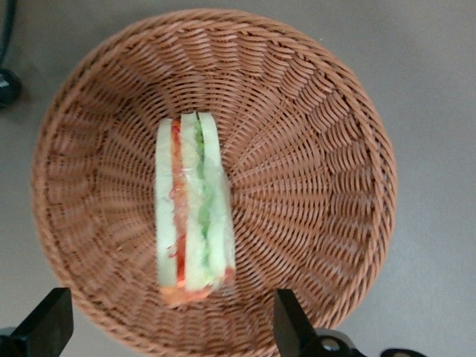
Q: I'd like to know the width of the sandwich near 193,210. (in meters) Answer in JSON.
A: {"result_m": 0.055}
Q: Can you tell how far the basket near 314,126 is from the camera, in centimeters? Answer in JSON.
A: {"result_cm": 29.1}
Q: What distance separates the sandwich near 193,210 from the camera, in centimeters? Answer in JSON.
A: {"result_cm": 24.6}
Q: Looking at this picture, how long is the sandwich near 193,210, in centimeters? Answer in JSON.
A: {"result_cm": 14.7}
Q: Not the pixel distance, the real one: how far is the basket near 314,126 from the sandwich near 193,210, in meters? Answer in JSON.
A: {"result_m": 0.130}
